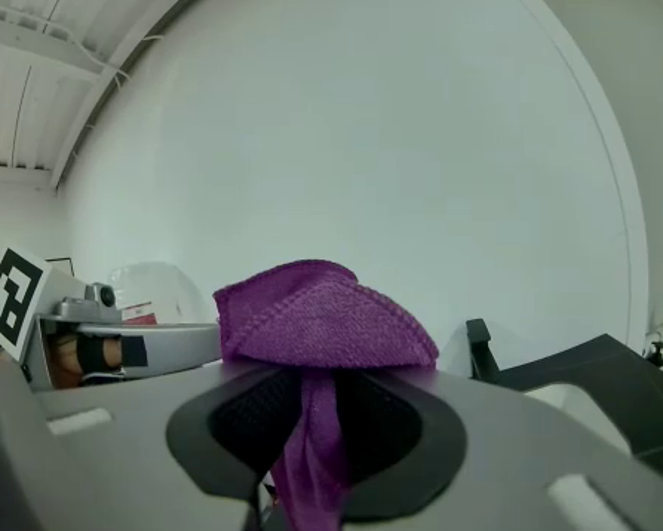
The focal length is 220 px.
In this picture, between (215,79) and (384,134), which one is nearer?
(384,134)

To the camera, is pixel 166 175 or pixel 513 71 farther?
pixel 166 175

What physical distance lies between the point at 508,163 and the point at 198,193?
3.269 ft

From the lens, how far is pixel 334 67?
541 millimetres

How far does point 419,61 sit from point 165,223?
43.21 inches

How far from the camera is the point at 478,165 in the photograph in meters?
0.48

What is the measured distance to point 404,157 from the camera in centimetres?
53.1

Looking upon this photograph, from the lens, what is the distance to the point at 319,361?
0.10 m

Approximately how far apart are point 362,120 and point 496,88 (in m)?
0.40

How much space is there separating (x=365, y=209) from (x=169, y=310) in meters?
0.85

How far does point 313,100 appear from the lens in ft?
1.89

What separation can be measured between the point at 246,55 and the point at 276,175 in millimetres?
560

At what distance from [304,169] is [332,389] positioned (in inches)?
24.14

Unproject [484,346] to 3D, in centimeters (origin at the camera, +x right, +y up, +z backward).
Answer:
(36.9, -20.4, -47.6)

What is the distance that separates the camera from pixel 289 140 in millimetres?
611

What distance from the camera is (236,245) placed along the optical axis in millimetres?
704

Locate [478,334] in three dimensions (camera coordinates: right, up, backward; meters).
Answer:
(0.330, -0.162, -0.450)

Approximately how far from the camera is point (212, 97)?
0.68 m

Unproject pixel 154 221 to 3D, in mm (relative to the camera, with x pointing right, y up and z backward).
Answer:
(-786, 178, -833)

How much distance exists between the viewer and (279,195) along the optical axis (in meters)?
0.64

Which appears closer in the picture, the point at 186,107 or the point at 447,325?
the point at 447,325
